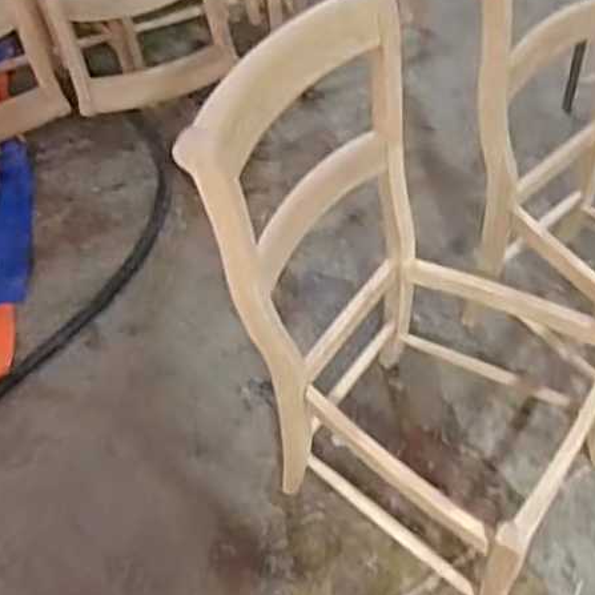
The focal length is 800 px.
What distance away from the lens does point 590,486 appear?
5.190 feet

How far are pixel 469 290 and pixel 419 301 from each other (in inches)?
16.15

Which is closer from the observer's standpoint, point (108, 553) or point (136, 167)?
point (108, 553)

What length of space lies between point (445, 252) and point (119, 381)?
0.838m

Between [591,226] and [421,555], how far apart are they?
2.908 ft

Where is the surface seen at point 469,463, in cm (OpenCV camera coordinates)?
(35.5, 34.2, 164.0)

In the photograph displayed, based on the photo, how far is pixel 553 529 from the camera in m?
1.541

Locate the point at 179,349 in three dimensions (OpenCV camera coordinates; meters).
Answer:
(-0.265, 0.116, 1.832)

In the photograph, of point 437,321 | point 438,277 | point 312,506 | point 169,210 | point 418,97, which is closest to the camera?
point 438,277

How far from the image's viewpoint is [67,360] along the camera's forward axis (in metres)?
1.870

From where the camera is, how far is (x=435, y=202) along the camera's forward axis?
2124 millimetres

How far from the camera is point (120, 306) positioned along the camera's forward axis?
77.73 inches

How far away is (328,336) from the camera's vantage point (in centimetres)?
139.8

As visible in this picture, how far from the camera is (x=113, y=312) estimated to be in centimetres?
196.3

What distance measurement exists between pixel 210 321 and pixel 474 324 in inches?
23.87

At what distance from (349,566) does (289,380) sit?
1.610ft

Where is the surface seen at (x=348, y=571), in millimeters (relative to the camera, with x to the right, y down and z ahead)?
(98, 522, 1539)

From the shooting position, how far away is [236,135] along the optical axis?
38.52 inches

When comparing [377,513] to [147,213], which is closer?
[377,513]

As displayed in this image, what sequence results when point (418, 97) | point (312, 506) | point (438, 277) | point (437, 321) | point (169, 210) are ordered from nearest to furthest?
point (438, 277) < point (312, 506) < point (437, 321) < point (169, 210) < point (418, 97)

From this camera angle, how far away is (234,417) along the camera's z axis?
5.595ft

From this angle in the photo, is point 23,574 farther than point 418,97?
No

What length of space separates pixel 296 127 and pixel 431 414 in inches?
39.05
